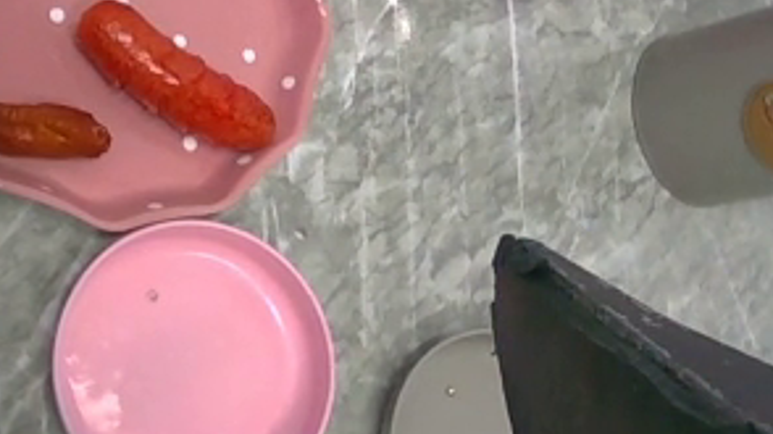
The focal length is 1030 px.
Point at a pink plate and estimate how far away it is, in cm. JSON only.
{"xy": [195, 343], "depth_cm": 41.6}
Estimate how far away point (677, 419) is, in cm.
8.6
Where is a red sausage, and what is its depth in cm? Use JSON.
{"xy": [195, 98], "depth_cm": 40.7}
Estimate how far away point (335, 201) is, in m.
0.48
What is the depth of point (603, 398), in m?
0.10
